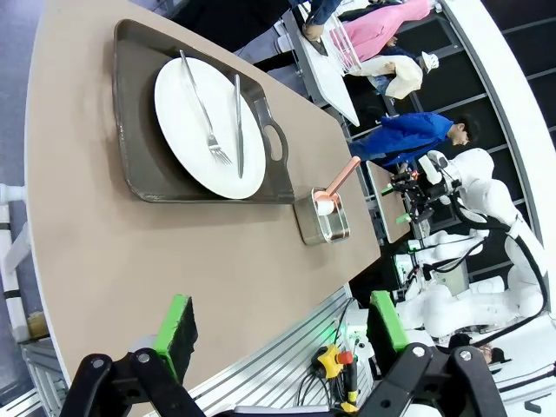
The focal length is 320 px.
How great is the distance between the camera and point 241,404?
55.9 cm

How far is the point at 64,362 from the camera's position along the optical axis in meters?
0.22

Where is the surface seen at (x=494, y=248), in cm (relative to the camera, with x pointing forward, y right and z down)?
(404.1, 334.4, 53.5)

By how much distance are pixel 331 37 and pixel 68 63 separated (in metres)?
1.78

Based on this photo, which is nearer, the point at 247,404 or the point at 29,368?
the point at 247,404

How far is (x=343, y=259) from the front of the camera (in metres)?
0.85

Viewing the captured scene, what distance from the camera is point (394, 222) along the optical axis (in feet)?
7.59

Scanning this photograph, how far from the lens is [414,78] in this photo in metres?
2.81

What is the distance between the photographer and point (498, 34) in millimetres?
3370

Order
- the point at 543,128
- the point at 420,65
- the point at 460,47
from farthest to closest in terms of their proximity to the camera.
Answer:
the point at 460,47 > the point at 543,128 > the point at 420,65

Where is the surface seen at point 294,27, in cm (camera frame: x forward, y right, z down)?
(128.8, 8.1, -86.0)

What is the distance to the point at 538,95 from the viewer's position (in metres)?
3.18

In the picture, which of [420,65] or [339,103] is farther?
[420,65]

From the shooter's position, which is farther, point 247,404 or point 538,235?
point 538,235

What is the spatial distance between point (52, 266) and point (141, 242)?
0.11 meters

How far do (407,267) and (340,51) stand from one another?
1.53 m

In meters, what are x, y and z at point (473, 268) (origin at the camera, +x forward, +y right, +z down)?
(4.242, 3.080, 0.858)

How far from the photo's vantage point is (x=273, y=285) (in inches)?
21.03

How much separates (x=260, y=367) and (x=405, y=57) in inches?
124.50

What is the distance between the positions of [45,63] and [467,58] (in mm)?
5223

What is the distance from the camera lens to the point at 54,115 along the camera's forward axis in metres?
0.27

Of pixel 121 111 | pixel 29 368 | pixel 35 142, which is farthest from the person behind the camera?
pixel 29 368

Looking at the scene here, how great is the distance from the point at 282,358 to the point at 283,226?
0.35m
